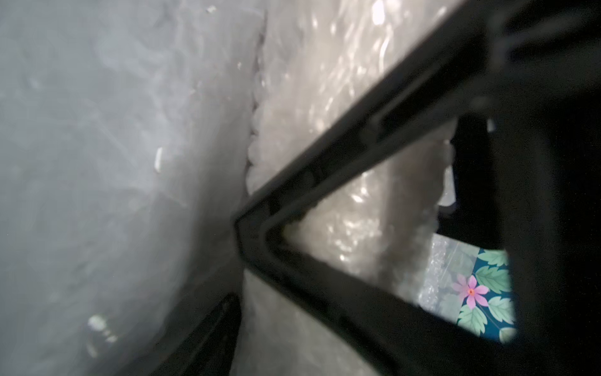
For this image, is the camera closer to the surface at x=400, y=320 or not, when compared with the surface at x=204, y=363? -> Yep
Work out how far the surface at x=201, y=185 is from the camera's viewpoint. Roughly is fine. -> Approximately 8 cm
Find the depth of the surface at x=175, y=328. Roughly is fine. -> Approximately 9 cm
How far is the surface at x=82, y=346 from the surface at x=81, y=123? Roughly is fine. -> Approximately 6 cm
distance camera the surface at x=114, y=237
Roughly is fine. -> Approximately 7 cm
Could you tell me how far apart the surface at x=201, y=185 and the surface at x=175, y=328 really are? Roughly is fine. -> Approximately 5 cm
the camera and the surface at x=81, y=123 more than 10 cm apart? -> Nope
